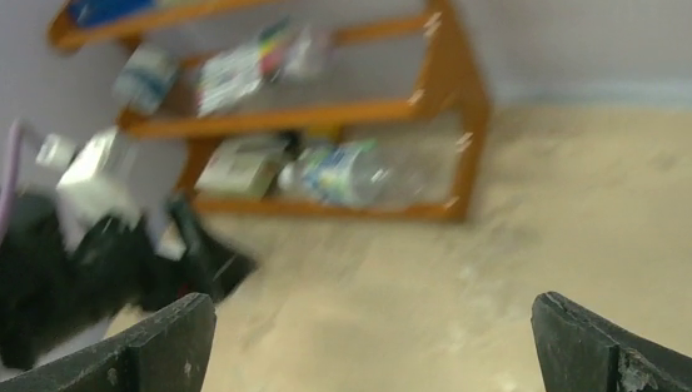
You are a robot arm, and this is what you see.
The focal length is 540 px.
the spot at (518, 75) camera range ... 676 millimetres
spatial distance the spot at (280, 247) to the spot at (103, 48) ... 379 millimetres
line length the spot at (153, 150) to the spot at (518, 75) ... 561 millimetres
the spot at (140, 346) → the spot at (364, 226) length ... 605 millimetres
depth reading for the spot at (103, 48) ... 803 millimetres
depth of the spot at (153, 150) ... 877 millimetres
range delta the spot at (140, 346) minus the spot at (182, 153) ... -810 millimetres
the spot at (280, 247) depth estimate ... 759 millimetres
